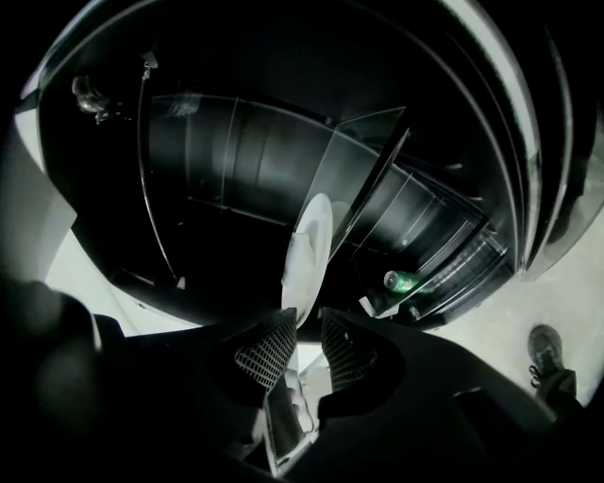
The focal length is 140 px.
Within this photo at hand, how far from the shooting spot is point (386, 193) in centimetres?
33.9

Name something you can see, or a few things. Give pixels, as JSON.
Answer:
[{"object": "white plate", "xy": [307, 250]}]

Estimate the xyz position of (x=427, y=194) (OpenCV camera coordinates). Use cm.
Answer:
(35.5, -13.5, 34.6)

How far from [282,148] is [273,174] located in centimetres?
5.9

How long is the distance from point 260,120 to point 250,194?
0.167 meters

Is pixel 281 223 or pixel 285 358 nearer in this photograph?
pixel 285 358

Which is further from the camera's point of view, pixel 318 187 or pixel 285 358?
pixel 318 187

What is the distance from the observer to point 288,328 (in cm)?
9.2

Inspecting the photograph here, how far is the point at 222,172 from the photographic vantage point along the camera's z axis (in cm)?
28.0

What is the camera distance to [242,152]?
260mm

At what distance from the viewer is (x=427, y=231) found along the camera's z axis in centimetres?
39.1

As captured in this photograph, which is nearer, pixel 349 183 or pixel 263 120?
pixel 263 120

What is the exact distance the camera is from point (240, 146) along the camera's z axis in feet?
0.826

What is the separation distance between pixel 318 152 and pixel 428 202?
37.3 cm

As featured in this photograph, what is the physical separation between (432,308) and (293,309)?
468 mm

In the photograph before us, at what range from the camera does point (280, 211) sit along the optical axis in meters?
0.357

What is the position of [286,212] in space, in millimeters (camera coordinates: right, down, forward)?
(-58, -69, 360)

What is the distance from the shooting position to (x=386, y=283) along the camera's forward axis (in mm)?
356
